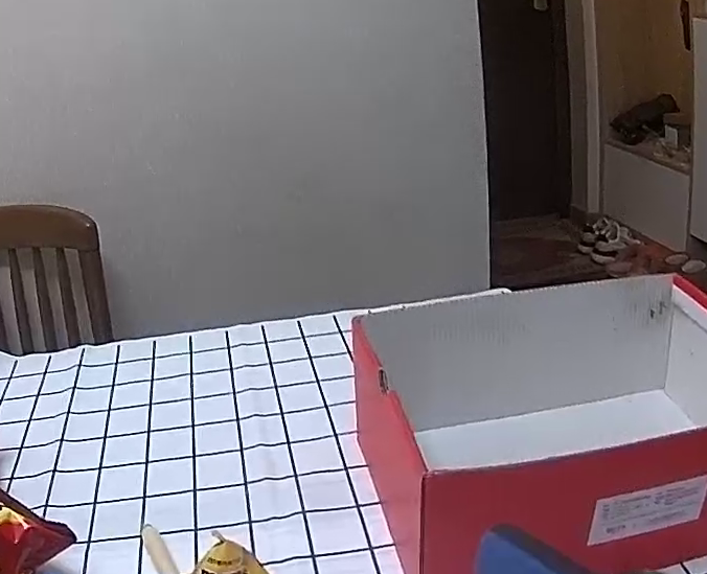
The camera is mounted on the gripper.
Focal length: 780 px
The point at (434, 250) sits 1.59 m from the camera.
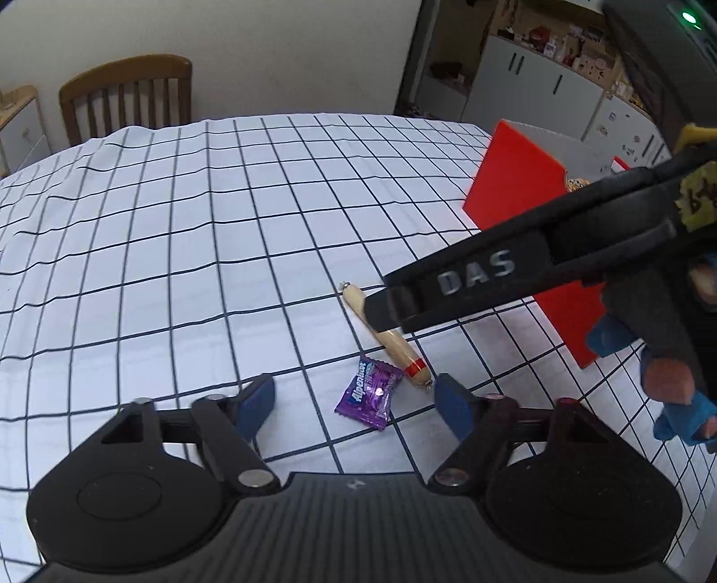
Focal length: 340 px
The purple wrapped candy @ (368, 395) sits 0.18 m from the camera.
